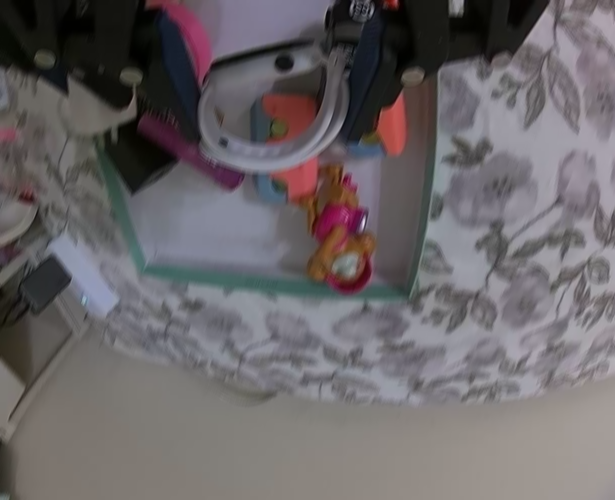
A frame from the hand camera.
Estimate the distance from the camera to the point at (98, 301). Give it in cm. About 31.7 centimetres.
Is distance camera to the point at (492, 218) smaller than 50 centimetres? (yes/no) Yes.
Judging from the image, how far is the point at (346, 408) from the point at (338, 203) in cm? About 33.8 centimetres.
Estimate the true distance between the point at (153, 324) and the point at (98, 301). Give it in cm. About 7.8 centimetres.
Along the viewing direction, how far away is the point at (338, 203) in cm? About 18.5 centimetres.
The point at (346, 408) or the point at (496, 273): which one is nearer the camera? The point at (496, 273).
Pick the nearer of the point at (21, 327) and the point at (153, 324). The point at (153, 324).
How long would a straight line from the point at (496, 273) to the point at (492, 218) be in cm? About 5.5 centimetres.
